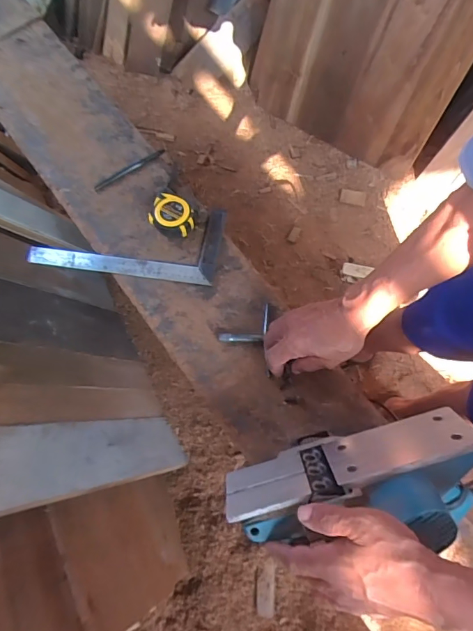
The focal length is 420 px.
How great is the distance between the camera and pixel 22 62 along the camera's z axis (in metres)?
0.796

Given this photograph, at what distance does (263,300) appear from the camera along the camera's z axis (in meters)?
0.628

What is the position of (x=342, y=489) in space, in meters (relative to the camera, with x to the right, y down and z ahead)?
(0.108, 0.177, 0.437)

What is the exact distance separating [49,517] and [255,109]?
1.404m

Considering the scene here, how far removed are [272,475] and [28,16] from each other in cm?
97.1

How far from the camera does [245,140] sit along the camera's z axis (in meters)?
1.469

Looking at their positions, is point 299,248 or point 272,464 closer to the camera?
point 272,464

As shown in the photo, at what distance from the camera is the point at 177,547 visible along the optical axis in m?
0.918

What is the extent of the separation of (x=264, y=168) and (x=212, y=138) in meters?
0.225

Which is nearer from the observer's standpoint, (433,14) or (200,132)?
(433,14)

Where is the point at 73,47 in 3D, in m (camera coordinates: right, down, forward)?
(-0.646, -1.065, 1.600)

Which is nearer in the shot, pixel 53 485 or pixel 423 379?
pixel 53 485

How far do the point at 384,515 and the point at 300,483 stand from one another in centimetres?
10.0

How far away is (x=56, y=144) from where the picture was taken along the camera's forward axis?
0.734m

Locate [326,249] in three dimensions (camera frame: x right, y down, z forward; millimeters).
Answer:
(286, -211, 1315)

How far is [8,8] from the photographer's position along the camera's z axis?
83.0 cm

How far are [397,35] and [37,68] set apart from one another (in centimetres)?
91.9

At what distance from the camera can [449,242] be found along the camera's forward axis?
422 millimetres

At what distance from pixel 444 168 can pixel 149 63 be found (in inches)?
43.27

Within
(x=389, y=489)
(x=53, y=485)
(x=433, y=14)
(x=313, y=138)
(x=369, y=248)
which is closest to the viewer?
(x=389, y=489)

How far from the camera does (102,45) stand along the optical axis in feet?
5.157

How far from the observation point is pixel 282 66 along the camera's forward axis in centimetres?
134.7

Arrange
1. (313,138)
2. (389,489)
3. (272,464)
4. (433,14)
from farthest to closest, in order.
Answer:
(313,138) → (433,14) → (272,464) → (389,489)
